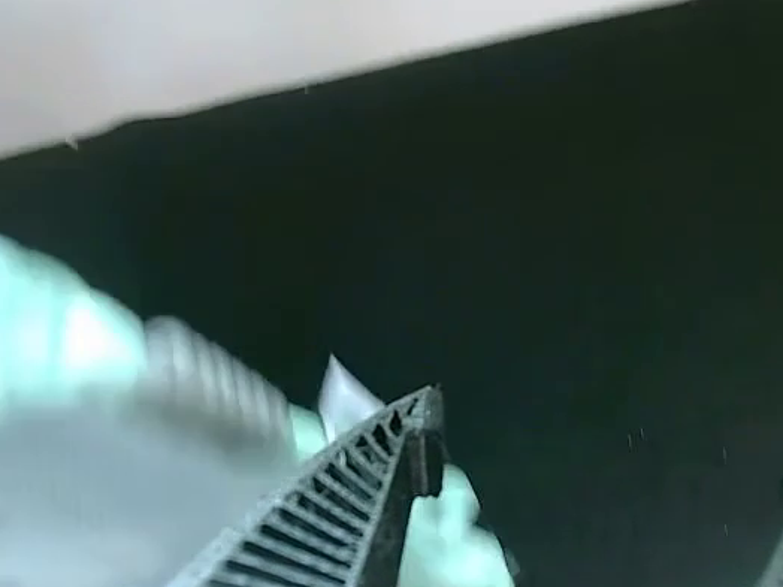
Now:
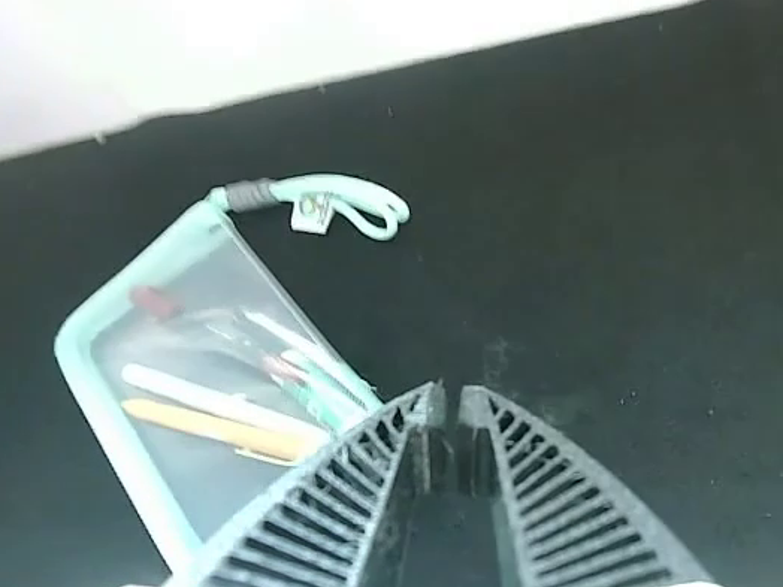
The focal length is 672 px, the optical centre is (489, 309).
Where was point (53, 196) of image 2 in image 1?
[24, 205]
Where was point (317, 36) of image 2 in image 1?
[299, 35]
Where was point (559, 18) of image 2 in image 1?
[556, 14]
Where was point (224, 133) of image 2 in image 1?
[203, 137]
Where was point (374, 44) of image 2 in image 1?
[360, 42]
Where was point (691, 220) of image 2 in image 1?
[698, 232]
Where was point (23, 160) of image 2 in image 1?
out of view
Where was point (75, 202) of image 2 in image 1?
[48, 211]
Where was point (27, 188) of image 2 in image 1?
out of view
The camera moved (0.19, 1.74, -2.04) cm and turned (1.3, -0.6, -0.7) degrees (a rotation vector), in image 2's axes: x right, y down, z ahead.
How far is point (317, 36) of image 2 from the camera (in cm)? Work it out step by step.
Match in image 1: (299, 35)
Lens distortion: small
With the camera's turn undone = (299, 35) rotated by (-1.3, 0.6, 0.7) degrees = (311, 51)
Disparity in y = 51 - 36 = 15 px
Pixels from centre = 51 - 309 = -258 px
Depth = (focal length * move down - pixels from centre * move ahead) / disparity = (672 * 1.74 - (-258) * (-2.04)) / 15 = (1169.28 - 526.32) / 15 = 642.96 / 15 = 42.9 cm
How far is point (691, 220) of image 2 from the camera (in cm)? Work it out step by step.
Match in image 1: (698, 232)
Lens distortion: small
With the camera's turn undone = (698, 232) rotated by (-1.3, 0.6, 0.7) degrees = (706, 250)
Disparity in y = 250 - 220 = 30 px
Pixels from centre = 250 - 309 = -59 px
Depth = (focal length * move down - pixels from centre * move ahead) / disparity = (672 * 1.74 - (-59) * (-2.04)) / 30 = (1169.28 - 120.36) / 30 = 1048.92 / 30 = 35.0 cm
